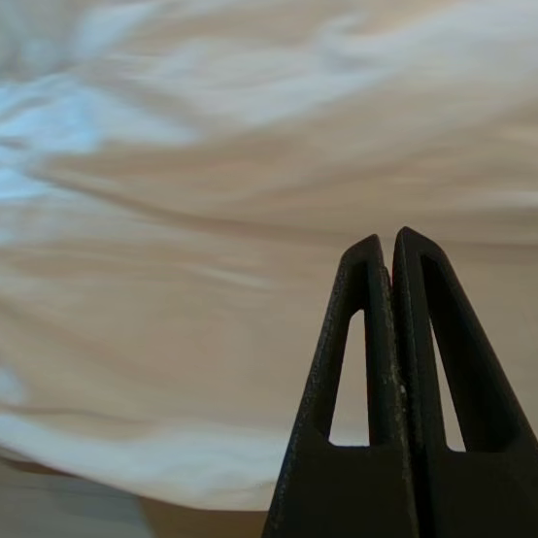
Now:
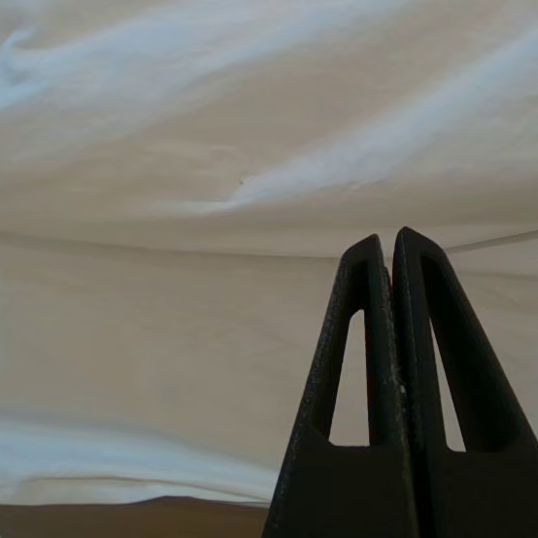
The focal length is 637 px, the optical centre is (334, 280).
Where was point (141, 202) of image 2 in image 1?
[480, 193]
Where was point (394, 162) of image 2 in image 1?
out of view
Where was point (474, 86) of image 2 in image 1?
out of view
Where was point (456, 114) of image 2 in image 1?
out of view
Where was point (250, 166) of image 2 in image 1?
out of view
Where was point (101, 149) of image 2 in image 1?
[448, 137]
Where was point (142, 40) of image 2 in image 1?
[489, 23]
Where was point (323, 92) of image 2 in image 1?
out of view
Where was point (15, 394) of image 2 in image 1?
[252, 397]
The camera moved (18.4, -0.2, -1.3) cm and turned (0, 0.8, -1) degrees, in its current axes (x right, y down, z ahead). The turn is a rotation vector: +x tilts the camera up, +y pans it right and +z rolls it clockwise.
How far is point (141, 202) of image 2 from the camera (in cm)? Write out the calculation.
Same point in image 1: (480, 193)
Lens distortion: small
With the camera's turn undone = (480, 193) rotated by (0, -0.8, 1) degrees = (472, 196)
Disparity in x = 472 − 141 = 331 px
Pixels from centre = 472 − 334 = 138 px
Depth = (focal length × move right − pixels from centre × move ahead) ÷ disparity = (637 × 18.4 − 138 × (-1.3)) ÷ 331 = (11720.8 − (-179.4)) ÷ 331 = 11900.2 ÷ 331 = 36.0 cm
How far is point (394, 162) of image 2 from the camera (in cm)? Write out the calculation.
Same point in image 1: out of view, so can't triangulate
Depth by eye ≈ 33.2 cm
